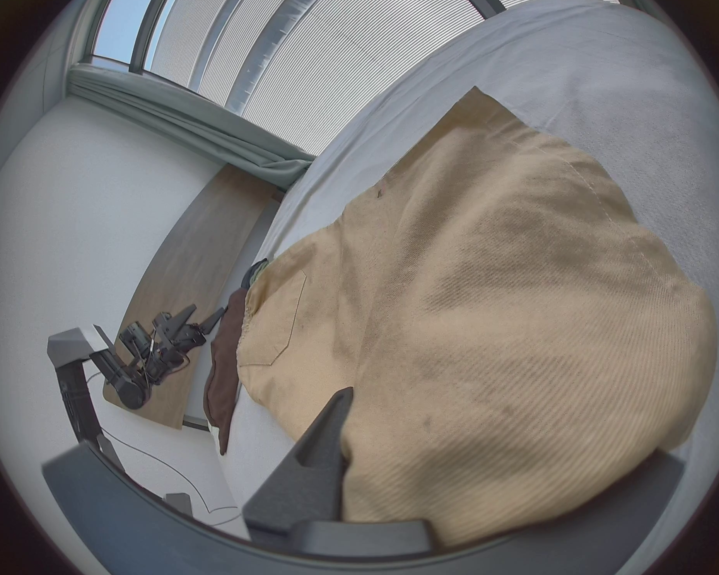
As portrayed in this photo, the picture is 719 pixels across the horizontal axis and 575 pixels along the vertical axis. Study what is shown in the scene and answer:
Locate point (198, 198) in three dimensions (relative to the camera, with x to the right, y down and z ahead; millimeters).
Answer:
(-916, -503, 895)

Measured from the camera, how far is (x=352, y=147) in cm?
46.1

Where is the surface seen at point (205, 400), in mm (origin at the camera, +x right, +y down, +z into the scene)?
(-432, 316, 432)

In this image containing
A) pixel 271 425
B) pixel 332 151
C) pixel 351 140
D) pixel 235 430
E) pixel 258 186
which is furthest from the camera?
pixel 258 186

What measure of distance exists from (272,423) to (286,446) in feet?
0.173

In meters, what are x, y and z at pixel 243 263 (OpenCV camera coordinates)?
(-0.621, -0.126, 0.986)

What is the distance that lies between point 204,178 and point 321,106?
0.818m

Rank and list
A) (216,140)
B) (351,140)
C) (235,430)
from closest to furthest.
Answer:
1. (235,430)
2. (351,140)
3. (216,140)

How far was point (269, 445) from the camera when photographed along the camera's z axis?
0.643 ft

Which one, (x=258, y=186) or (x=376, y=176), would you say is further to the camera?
(x=258, y=186)

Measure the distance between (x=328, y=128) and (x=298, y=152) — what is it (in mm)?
231

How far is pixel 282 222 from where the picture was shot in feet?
2.453

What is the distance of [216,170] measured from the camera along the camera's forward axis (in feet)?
3.323

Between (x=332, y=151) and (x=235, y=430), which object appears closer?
(x=235, y=430)

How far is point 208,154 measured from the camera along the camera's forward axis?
3.140 feet

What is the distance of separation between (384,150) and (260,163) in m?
1.121

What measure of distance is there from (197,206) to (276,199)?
1.689ft

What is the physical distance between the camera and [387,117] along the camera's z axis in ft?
1.202

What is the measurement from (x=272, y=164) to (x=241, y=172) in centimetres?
27.1

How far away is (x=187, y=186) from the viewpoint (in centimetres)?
87.2

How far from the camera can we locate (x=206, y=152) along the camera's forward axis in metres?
0.938

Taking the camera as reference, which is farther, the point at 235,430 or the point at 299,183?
the point at 299,183

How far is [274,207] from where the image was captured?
1.204 meters
